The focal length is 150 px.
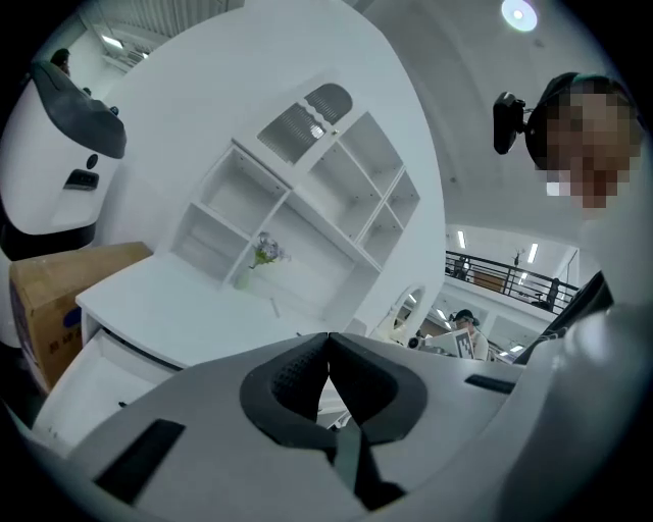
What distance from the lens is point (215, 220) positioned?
0.664 metres

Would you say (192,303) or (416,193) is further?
(416,193)

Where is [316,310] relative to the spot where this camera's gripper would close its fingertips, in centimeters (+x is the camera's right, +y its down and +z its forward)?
(-8.5, 31.4, 97.7)

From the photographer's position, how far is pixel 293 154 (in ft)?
1.772

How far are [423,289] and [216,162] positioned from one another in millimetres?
2211

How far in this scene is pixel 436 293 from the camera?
217.5 centimetres

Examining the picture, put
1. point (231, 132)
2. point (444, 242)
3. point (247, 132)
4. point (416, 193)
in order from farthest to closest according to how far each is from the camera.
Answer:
point (444, 242) > point (416, 193) > point (231, 132) > point (247, 132)

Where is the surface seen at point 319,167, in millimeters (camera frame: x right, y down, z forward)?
(-45, -563, 851)

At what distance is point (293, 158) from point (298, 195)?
0.499 feet

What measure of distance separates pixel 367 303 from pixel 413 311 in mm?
979

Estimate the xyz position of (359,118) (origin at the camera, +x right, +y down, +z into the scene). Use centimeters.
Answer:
(19.1, -84.0, 71.0)

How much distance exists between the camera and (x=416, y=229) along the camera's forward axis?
1473 millimetres

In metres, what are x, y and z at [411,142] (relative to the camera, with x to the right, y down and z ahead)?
(0.832, -1.168, 1.186)

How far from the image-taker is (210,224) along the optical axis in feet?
2.151

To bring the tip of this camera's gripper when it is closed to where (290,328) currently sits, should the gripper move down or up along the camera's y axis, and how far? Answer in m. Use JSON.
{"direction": "down", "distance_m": 0.275}

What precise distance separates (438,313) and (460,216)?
145.47 inches

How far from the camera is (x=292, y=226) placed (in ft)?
2.851

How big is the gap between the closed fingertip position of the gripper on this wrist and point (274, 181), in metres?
0.622

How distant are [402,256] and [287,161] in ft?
4.331

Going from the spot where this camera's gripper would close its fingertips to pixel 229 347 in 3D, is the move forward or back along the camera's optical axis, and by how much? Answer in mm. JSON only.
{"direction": "forward", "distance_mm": 232}

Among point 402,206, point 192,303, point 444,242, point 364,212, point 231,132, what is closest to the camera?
point 192,303

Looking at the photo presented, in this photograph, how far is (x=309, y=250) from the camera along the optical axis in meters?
0.955

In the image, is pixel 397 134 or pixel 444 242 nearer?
pixel 397 134

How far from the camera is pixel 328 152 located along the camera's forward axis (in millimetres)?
722

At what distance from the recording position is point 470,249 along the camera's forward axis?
437.9cm

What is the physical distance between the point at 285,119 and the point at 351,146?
582 mm

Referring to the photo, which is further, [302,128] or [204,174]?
[302,128]
